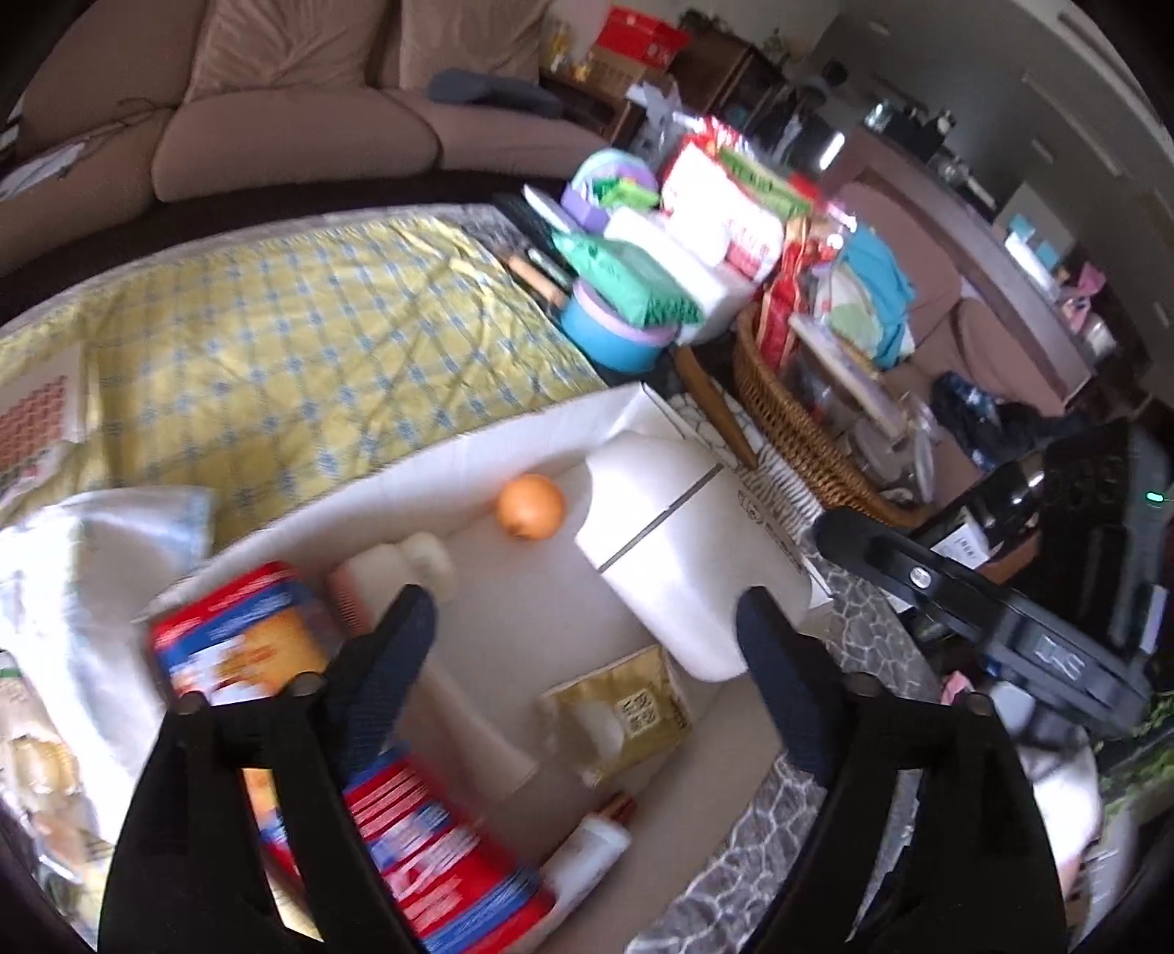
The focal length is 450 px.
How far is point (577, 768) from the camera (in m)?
0.18
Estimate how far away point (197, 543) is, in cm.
15.6
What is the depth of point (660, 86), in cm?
143.0
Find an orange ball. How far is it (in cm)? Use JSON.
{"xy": [532, 505], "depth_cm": 25.2}
